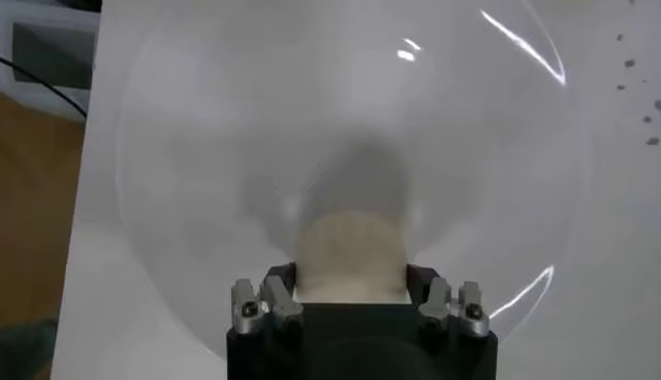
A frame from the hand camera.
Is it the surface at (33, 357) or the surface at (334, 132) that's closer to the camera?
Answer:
The surface at (334, 132).
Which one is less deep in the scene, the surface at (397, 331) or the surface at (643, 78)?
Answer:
The surface at (397, 331).
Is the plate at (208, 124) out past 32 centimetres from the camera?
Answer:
Nope.
